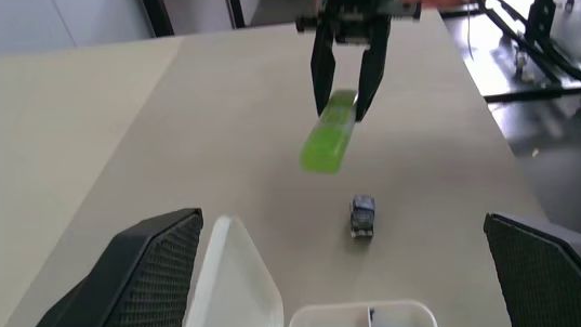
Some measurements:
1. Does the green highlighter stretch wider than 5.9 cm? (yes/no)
no
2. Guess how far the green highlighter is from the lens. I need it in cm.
It's roughly 27.3 cm from the lens.
